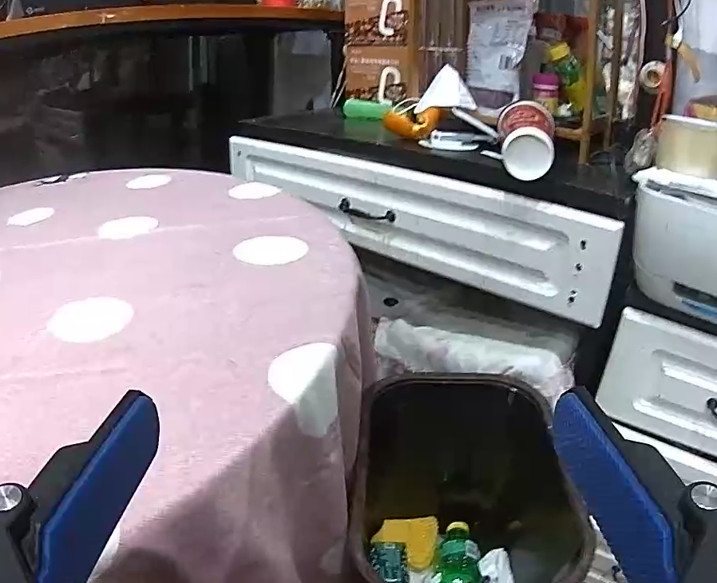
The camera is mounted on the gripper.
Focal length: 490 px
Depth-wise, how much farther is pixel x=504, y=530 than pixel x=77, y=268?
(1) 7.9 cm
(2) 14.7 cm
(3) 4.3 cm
2
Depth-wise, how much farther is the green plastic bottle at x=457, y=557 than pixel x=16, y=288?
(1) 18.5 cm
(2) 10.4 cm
1
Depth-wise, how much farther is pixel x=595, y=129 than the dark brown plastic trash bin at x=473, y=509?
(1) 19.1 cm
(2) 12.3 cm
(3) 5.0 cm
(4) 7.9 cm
2
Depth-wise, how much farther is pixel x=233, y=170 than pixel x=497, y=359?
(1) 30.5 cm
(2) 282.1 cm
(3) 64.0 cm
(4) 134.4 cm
1
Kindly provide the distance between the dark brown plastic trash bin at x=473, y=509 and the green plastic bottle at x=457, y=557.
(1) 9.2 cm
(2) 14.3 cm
1
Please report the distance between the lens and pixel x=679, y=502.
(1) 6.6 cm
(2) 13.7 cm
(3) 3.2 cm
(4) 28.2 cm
1
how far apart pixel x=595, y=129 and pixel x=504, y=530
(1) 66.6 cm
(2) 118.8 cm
1
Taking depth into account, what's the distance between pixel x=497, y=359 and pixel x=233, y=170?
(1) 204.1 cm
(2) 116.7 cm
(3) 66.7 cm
3
